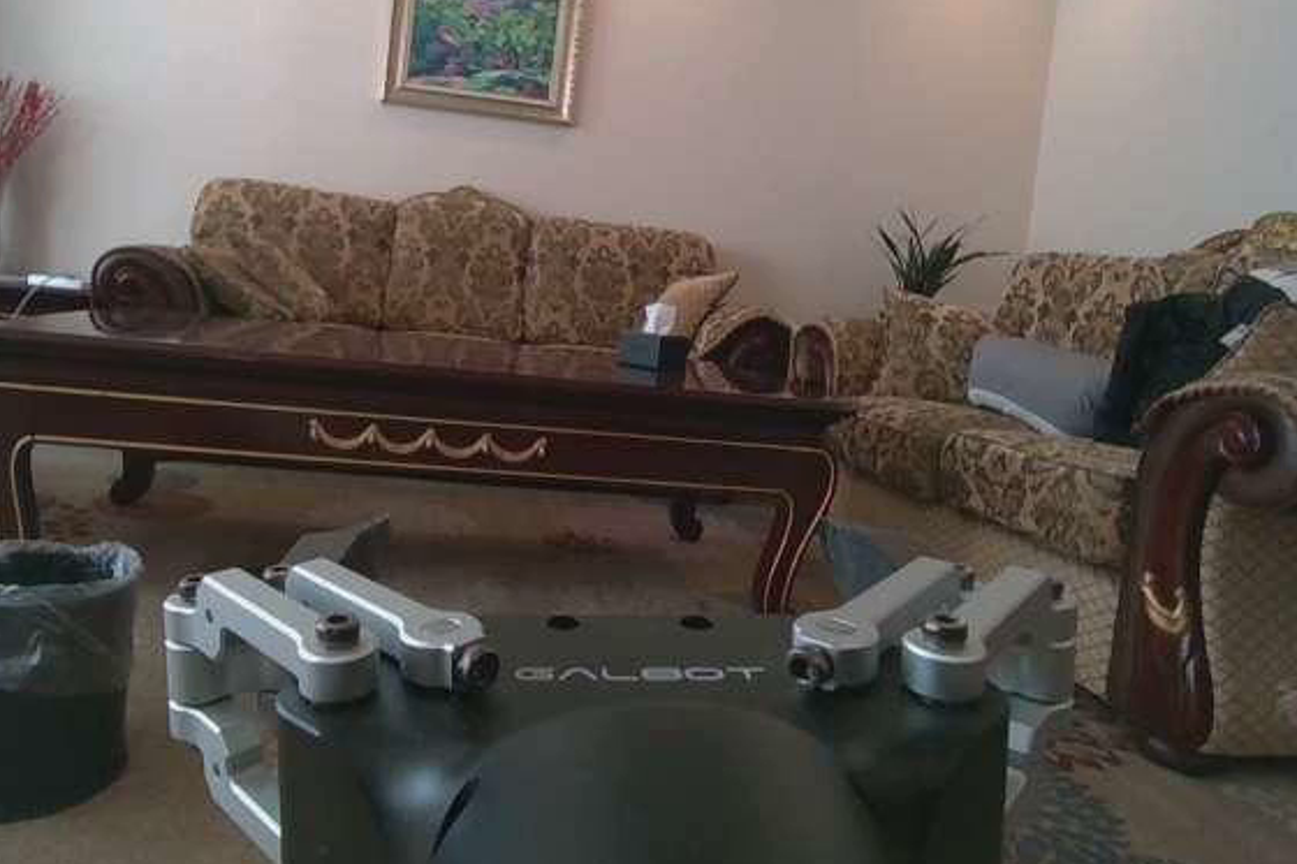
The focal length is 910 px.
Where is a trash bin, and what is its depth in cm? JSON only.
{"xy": [26, 672], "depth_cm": 105.0}
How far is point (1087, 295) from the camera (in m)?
2.643
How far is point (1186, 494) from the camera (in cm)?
147.9
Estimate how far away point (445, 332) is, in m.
3.378
